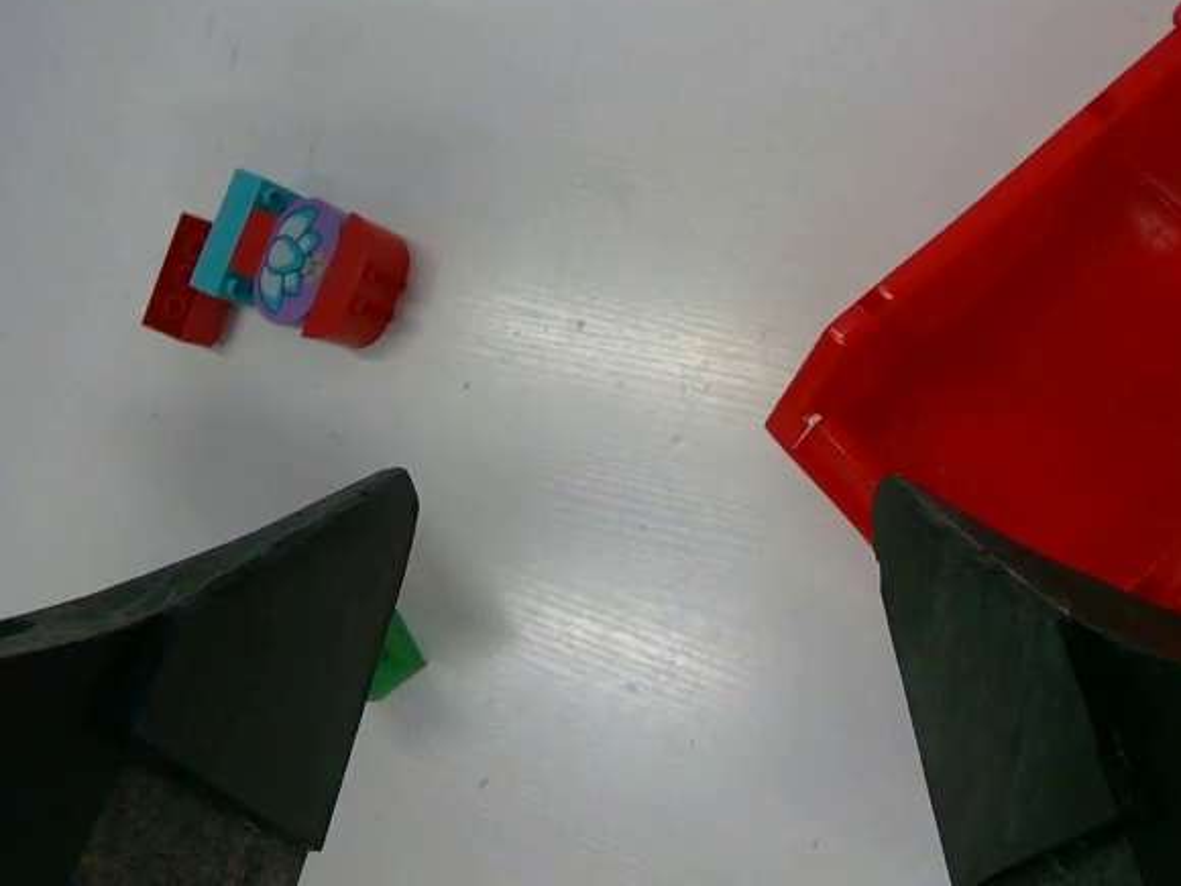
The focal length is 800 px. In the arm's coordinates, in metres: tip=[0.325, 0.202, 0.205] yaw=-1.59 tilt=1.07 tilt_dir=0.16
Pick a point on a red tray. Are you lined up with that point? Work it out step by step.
Red tray: at (1080, 367)
Going straight down, the gripper lands at: (805, 510)
Error right in the image ≈ 0.105 m
Error up in the image ≈ 0.052 m
Image right, in the arm's axes = (cos(yaw), sin(yaw)) = (cos(-1.59), sin(-1.59)) = (-0.019, -1.000)
Image up, in the arm's axes = (-sin(yaw), cos(yaw)) = (1.000, -0.019)
Move = error right × image right + error up × image up = 0.105 × (-0.019, -1.000) + 0.052 × (1.000, -0.019) = (0.050, -0.106) m
New position = tip + move = (0.325, 0.202) + (0.050, -0.106) = (0.375, 0.096) m
Length of the move = √(0.050² + (-0.106)²) = 0.117 m
Lined up (within 0.02 m)? 0.117 ≥ 0.02, so no
